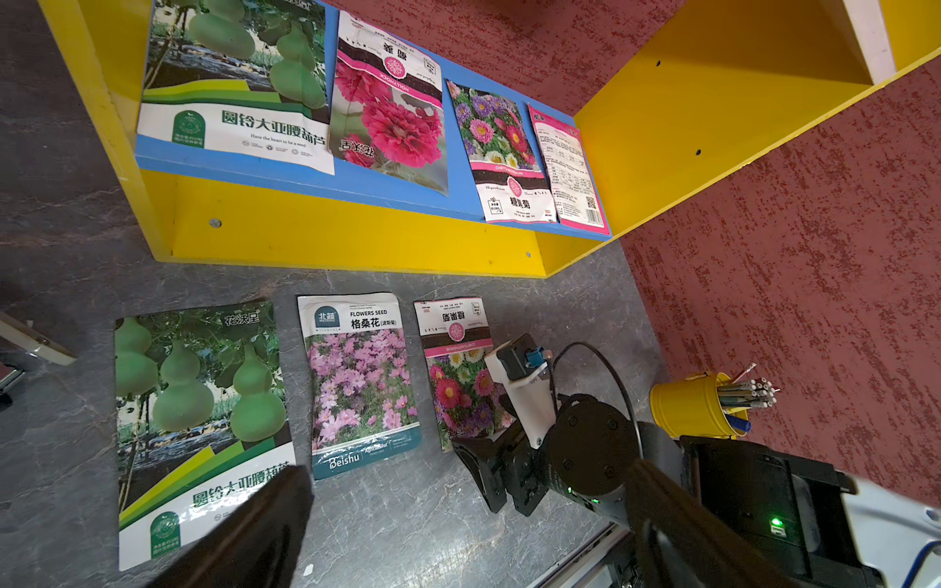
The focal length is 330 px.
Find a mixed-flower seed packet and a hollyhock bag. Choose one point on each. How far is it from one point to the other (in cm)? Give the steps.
Mixed-flower seed packet: at (351, 327), depth ≈ 36.8 cm
Hollyhock bag: at (387, 117), depth ≈ 30.8 cm
Offset in the image plane ≈ 19.7 cm
Depth offset = 36.8 - 30.8 = 6.0 cm
Distance = √(offset in the image plane² + depth offset²) = √(19.7² + 6.0²) = 20.6 cm
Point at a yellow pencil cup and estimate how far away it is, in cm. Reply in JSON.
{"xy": [684, 403], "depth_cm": 57.1}
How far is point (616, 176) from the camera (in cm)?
46.4
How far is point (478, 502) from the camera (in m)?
0.384
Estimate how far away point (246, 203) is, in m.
0.345
